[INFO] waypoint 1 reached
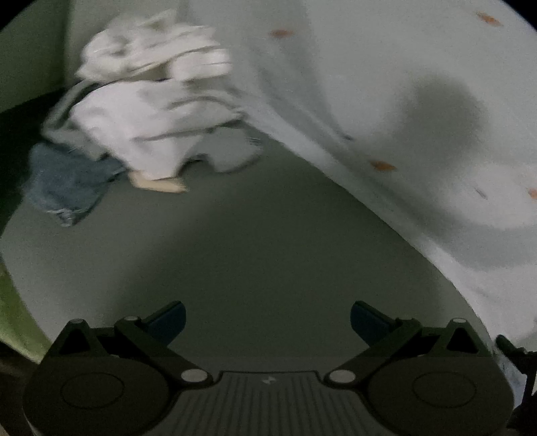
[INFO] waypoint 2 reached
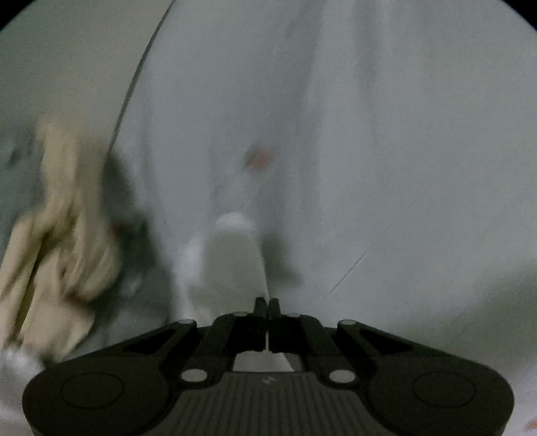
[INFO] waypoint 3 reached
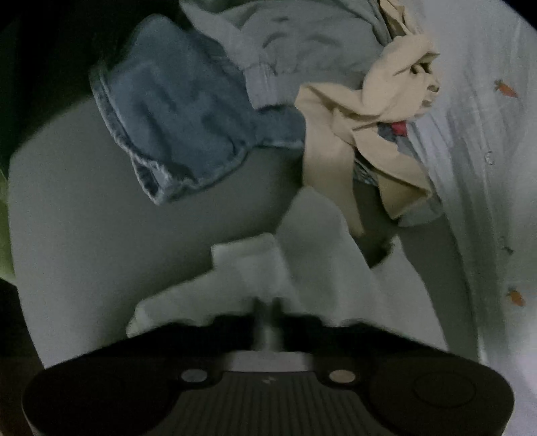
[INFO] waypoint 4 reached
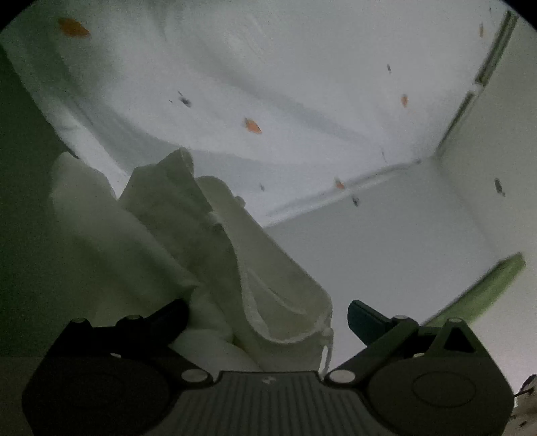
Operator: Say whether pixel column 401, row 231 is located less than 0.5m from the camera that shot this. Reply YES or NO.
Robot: NO
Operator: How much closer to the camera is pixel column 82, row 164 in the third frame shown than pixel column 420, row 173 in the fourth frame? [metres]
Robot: 0.951m
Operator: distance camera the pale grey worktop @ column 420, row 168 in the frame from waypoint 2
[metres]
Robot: 0.229m
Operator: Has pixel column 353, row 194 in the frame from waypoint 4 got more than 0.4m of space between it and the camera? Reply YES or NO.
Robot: YES
